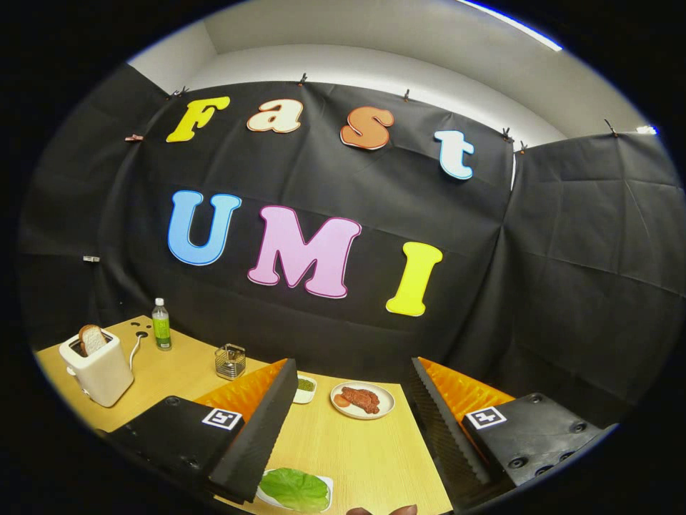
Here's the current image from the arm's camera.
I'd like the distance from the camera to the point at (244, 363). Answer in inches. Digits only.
25.5
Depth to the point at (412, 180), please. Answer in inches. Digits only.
30.6
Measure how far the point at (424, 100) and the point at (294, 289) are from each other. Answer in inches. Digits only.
41.8
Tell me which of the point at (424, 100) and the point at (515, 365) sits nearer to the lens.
point at (515, 365)
